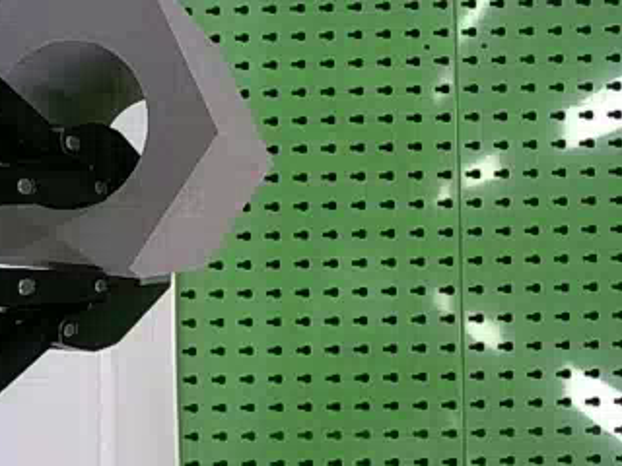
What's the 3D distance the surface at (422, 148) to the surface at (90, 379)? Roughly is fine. It's about 590 millimeters.
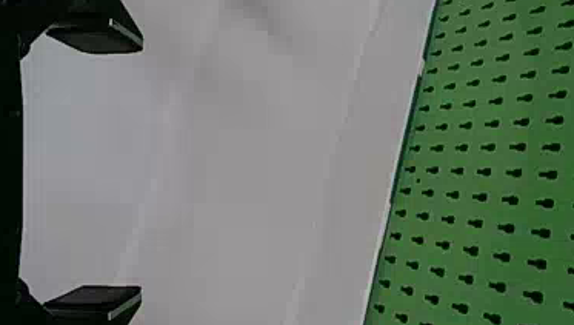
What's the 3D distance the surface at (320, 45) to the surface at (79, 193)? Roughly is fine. It's about 418 millimeters.
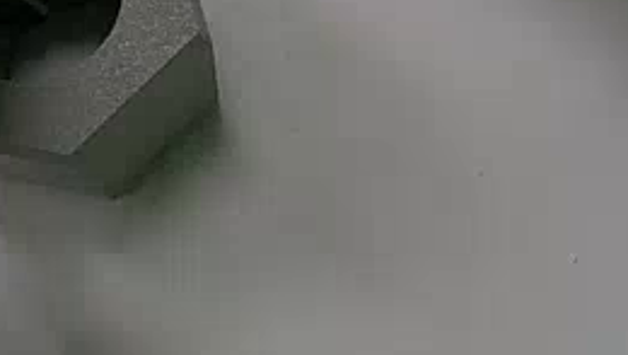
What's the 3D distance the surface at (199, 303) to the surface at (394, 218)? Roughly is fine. It's about 79 millimeters.
